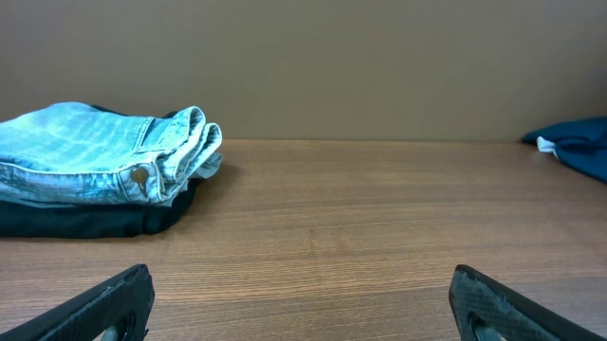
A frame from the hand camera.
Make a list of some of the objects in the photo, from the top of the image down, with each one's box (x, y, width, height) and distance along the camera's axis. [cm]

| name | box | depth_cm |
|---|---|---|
| light blue denim jeans | [0, 102, 222, 104] | 38.4 |
| dark blue cloth | [523, 117, 84, 66] | 63.0 |
| black folded cloth | [0, 179, 202, 60] | 33.1 |

